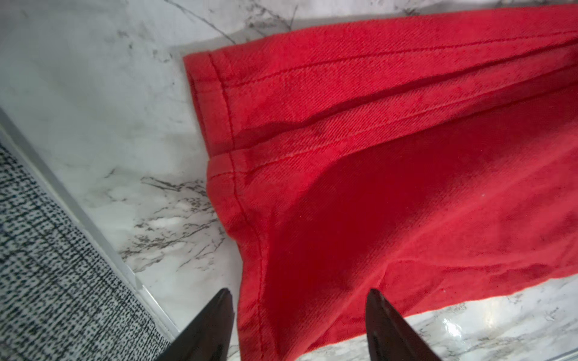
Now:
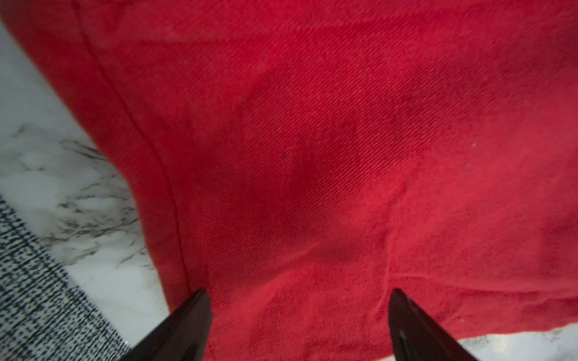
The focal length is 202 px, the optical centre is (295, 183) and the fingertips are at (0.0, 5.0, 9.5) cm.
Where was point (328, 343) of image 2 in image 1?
[342, 318]
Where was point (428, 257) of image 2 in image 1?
[416, 245]
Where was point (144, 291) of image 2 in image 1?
[197, 288]
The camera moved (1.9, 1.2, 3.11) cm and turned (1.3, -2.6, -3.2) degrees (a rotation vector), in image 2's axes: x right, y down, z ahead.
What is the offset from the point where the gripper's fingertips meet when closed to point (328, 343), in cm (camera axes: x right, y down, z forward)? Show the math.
Same point in image 1: (342, 318)
Lens distortion: small
Corrected for the turn = (342, 318) rotated by (-1.3, 2.6, 3.2) degrees = (345, 329)
Disparity in x = 345 - 328 = 17 px
Pixels from centre = 345 - 295 = 50 px
Depth = (focal length × move right - pixels from centre × move ahead) / disparity = (202 × 1.9 - 50 × 3.11) / 17 = (383.8 - 155.5) / 17 = 228.3 / 17 = 13.4 cm
Right of the camera ≈ 2.2 cm
Down from the camera ≈ 9.9 cm
Offset = (right, down, depth) - fingertips = (2.2, 9.9, 13.4) - (0.0, 5.0, 9.5) = (2.2, 4.9, 3.9) cm
Between the fingers? no
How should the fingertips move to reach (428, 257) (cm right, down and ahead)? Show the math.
Same point in image 1: (416, 245)
Lens distortion: small
Corrected for the turn = (416, 245) rotated by (-1.3, 2.6, 3.2) degrees = (426, 259)
Disparity in x = 426 - 428 = -2 px, too small to triangulate
Depth ≈ 11.6 cm
Right of the camera ≈ 7.6 cm
Down from the camera ≈ 4.0 cm
Offset = (right, down, depth) - fingertips = (7.6, 4.0, 11.6) - (0.0, 5.0, 9.5) = (7.6, -1.0, 2.1) cm
Between the fingers? no
